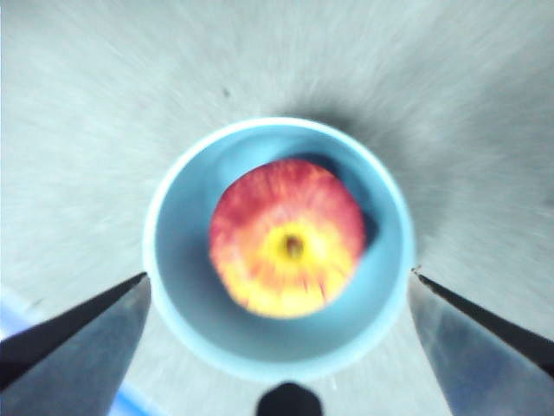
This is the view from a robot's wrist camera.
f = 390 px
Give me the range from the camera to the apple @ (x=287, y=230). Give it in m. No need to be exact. 0.16 m
